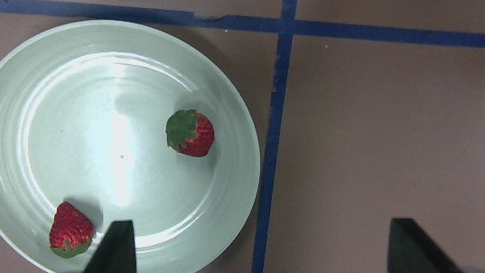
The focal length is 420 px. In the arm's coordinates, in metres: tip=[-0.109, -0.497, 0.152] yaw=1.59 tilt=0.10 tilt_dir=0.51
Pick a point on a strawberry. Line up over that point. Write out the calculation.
Strawberry: pixel (190, 130)
Where the gripper would land: (242, 125)
Error right in the image ≈ -0.035 m
Error up in the image ≈ 0.002 m
Image right, in the arm's axes = (cos(yaw), sin(yaw)) = (cos(1.59), sin(1.59)) = (-0.019, 1.000)
Image up, in the arm's axes = (-sin(yaw), cos(yaw)) = (-1.000, -0.019)
Move = error right × image right + error up × image up = -0.035 × (-0.019, 1.000) + 0.002 × (-1.000, -0.019) = (-0.001, -0.035) m
Goal = tip + move = (-0.109, -0.497) + (-0.001, -0.035) = (-0.110, -0.532) m
Length of the move = √((-0.001)² + (-0.035)²) = 0.035 m
Lined up before moving (within 0.02 m)? 0.035 ≥ 0.02, so no
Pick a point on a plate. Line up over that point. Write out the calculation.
Plate: pixel (71, 112)
Where the gripper would land: (242, 125)
Error right in the image ≈ -0.119 m
Error up in the image ≈ 0.009 m
Image right, in the arm's axes = (cos(yaw), sin(yaw)) = (cos(1.59), sin(1.59)) = (-0.019, 1.000)
Image up, in the arm's axes = (-sin(yaw), cos(yaw)) = (-1.000, -0.019)
Move = error right × image right + error up × image up = -0.119 × (-0.019, 1.000) + 0.009 × (-1.000, -0.019) = (-0.007, -0.119) m
Goal = tip + move = (-0.109, -0.497) + (-0.007, -0.119) = (-0.116, -0.616) m
Length of the move = √((-0.007)² + (-0.119)²) = 0.119 m
Lined up before moving (within 0.02 m)? 0.119 ≥ 0.02, so no
